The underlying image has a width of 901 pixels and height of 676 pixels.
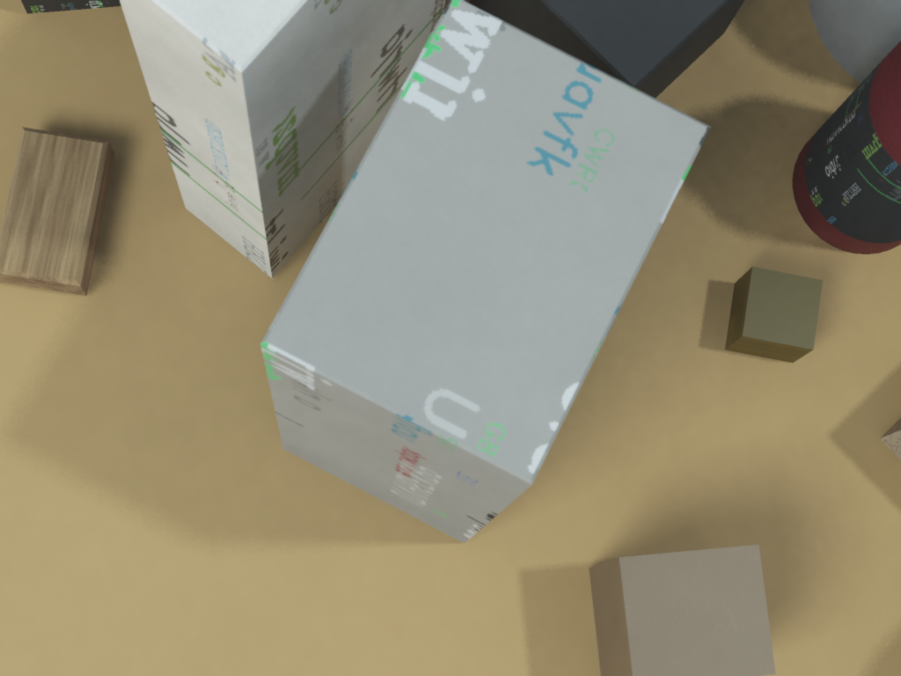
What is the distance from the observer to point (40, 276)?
1.648ft

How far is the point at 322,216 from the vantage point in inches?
20.57

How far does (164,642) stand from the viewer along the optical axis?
1.636ft

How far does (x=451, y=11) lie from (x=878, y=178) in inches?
6.91

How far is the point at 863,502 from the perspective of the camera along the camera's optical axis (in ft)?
1.719

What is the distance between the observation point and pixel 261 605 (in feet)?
1.651

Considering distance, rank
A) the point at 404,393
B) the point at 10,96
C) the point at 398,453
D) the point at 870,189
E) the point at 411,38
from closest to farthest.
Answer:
the point at 404,393
the point at 398,453
the point at 411,38
the point at 870,189
the point at 10,96

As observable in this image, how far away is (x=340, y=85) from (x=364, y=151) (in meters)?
0.087

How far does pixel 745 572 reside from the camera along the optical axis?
1.514ft

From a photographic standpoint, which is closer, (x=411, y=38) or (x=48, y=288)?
(x=411, y=38)

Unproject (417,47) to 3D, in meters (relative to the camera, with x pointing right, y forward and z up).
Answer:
(-0.010, 0.469, 0.085)

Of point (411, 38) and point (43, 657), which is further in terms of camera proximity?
point (43, 657)

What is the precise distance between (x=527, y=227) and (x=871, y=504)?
8.85 inches

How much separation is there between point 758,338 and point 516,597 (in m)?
0.112

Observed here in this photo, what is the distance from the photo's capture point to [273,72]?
36.0 centimetres

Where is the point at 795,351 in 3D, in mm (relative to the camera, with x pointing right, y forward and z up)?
(111, 515, -4)

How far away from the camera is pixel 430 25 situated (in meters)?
0.464

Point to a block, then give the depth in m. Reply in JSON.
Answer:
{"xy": [773, 314], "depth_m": 0.510}
